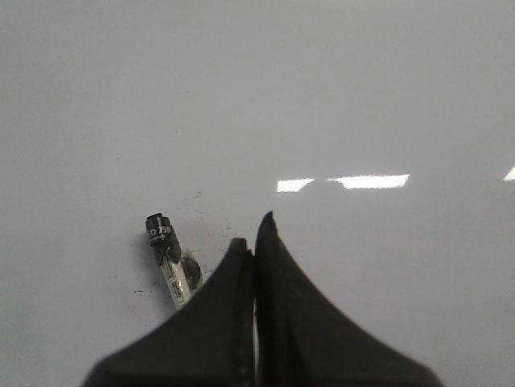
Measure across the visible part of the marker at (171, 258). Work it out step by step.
Real size ≈ 3.1 cm
Opposite edges: (158, 264), (191, 251)
Size in the image = √((191 − 158)² + (264 − 251)²) = 35 px
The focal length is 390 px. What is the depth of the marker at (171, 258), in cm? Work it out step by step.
Depth = focal length × real size / size in the image = 390 × 3.1 / 35 = 34.5 cm
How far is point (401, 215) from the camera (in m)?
0.35
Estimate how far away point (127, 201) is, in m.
0.35
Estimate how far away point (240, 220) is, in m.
0.35
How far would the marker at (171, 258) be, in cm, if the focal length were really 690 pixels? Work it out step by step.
Depth = focal length × real size / size in the image = 690 × 3.1 / 35 = 61.1 cm
